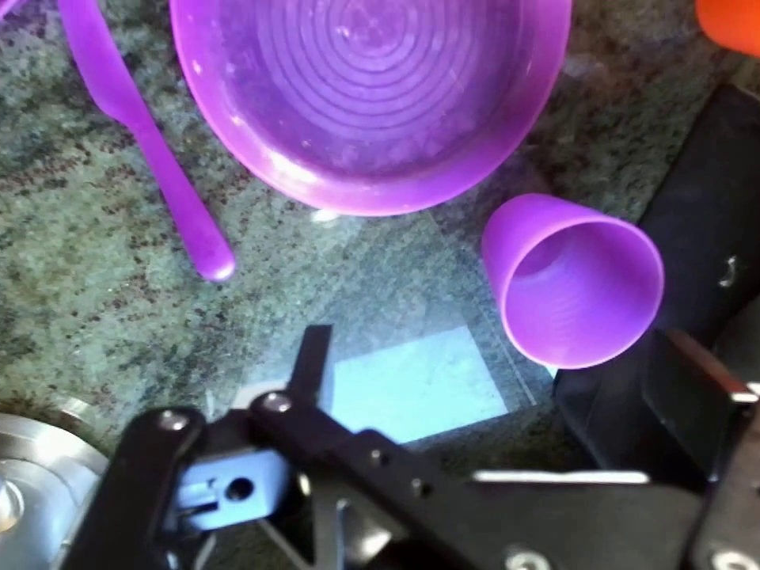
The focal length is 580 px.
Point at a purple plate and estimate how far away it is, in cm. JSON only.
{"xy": [375, 103], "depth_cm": 30.2}
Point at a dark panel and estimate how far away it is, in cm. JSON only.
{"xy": [754, 190], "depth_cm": 33.9}
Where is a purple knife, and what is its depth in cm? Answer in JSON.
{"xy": [145, 150], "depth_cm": 30.2}
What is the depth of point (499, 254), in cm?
28.6
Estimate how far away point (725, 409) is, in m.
0.125
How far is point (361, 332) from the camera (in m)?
0.361
